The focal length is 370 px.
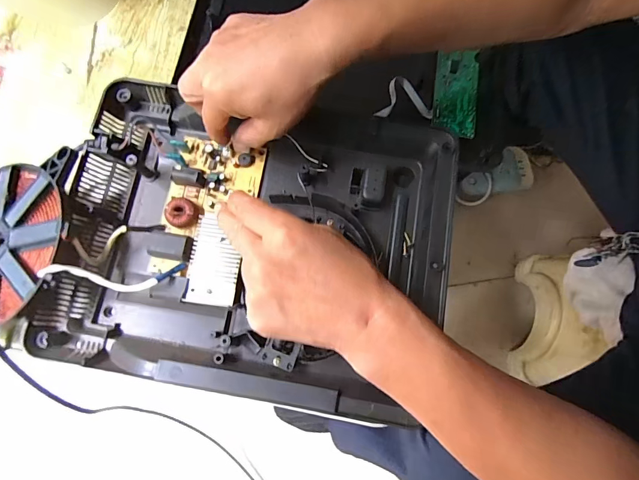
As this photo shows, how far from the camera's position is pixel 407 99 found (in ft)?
1.287

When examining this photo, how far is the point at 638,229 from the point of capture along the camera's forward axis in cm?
49.7

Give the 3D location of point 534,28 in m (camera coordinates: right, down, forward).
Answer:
(0.176, -0.173, 0.305)

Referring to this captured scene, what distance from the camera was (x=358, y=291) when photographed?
24.4 centimetres

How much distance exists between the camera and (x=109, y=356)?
0.336m

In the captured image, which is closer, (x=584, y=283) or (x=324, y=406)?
(x=324, y=406)

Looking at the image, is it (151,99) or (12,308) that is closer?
(12,308)

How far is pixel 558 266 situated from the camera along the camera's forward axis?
785 millimetres

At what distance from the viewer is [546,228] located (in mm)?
971

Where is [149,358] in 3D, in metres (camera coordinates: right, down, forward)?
(-0.147, 0.103, 0.323)

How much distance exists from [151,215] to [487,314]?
2.426 ft

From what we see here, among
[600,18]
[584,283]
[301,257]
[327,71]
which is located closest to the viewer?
[301,257]

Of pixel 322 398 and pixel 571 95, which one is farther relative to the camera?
pixel 571 95

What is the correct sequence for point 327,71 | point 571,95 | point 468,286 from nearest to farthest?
point 327,71
point 571,95
point 468,286

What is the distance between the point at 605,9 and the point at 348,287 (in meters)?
0.302

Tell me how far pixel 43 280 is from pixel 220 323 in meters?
0.150

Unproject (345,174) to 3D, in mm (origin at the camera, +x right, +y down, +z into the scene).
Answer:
(26, -67, 377)

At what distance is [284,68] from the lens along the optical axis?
274 mm

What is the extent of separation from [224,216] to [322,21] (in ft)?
0.528

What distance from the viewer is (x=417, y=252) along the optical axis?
0.350 metres

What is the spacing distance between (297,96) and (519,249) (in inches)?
35.45

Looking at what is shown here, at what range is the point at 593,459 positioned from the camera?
24.5cm
